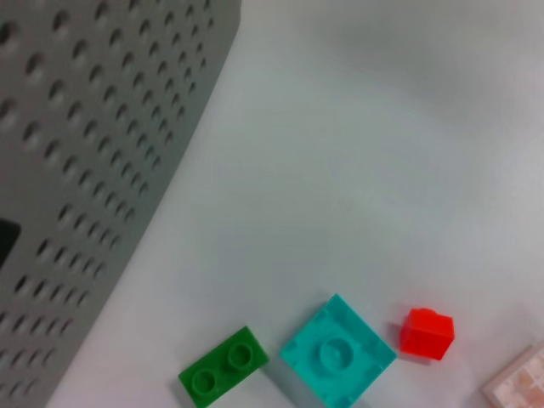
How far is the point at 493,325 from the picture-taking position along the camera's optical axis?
0.203 metres

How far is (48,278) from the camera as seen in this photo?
0.141m

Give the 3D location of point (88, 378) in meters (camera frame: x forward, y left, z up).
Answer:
(0.200, 0.068, -0.066)

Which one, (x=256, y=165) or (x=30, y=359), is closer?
(x=30, y=359)

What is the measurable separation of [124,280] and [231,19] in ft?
0.366

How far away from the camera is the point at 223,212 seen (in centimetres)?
21.4

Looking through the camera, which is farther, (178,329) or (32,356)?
(178,329)

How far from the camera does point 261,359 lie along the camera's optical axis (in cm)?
19.3

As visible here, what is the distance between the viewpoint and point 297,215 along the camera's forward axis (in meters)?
0.213

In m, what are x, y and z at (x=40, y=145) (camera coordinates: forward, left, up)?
(0.112, 0.049, 0.013)

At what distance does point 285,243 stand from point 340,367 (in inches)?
2.05

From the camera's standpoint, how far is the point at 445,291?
20.6cm

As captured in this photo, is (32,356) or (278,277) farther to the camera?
(278,277)

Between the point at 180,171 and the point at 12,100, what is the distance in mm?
121

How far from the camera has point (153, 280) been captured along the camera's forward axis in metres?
0.208

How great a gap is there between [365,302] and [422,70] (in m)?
0.104

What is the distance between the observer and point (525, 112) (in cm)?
22.2

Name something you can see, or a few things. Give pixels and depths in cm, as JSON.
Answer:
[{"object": "red block", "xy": [427, 334], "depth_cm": 19.0}, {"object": "bin wall", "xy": [86, 170], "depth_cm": 13.5}, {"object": "teal block", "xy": [337, 358], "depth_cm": 19.3}, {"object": "green block", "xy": [223, 376], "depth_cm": 19.2}]
